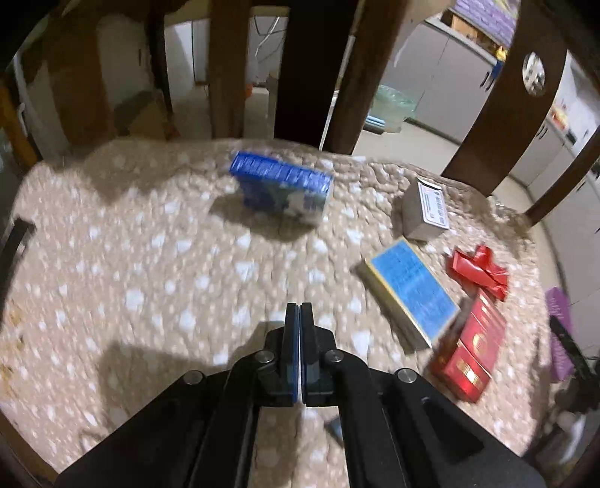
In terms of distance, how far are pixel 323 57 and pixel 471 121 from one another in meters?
1.628

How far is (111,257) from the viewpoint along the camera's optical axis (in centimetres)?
15.2

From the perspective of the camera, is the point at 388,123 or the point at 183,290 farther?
the point at 388,123

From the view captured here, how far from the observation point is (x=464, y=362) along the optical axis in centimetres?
12.3

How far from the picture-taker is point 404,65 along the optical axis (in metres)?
0.882

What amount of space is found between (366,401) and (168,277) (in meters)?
0.155

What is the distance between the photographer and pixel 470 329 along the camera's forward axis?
13.8 centimetres

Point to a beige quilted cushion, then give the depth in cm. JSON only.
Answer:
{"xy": [150, 263], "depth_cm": 15.5}

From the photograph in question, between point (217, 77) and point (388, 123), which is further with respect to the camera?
point (388, 123)

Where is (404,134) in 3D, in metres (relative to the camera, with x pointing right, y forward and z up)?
(0.612, 1.118, 0.664)

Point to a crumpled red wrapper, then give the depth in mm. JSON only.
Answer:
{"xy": [478, 270], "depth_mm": 181}

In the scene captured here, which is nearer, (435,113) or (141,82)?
(141,82)

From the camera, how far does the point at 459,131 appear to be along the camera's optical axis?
115.8 cm

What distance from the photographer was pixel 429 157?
105.4 centimetres

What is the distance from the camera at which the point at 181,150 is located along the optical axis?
7.11 inches

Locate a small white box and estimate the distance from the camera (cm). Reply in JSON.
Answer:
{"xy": [426, 210], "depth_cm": 18.3}

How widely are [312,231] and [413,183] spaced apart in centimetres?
11.4

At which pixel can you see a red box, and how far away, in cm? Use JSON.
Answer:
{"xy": [469, 357], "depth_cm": 12.5}

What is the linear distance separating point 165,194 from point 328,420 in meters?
0.231

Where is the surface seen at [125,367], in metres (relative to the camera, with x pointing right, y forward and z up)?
(-0.122, 0.111, -0.082)

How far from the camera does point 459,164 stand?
204mm

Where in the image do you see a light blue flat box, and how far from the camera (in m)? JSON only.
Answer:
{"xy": [413, 293], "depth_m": 0.156}
